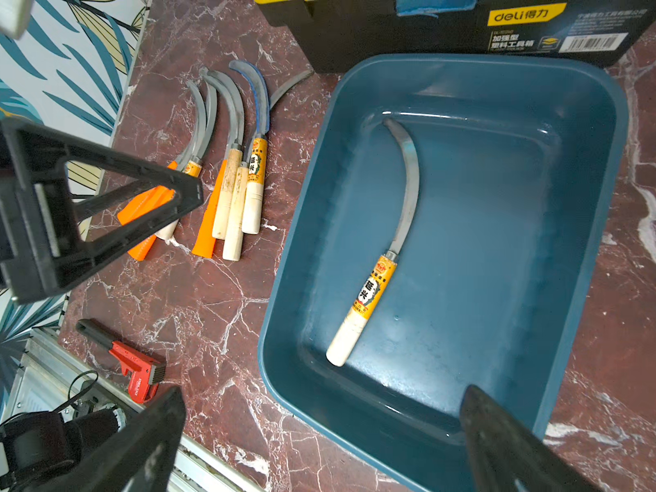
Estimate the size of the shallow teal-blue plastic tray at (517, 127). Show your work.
True size ≈ 35.2 cm
Opposite edges: (379, 468), (496, 56)
Size in the image = √((496 − 379)² + (468 − 56)²) = 428 px
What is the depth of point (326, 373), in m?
0.327
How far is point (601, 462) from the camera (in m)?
0.241
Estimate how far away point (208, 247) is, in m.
0.413
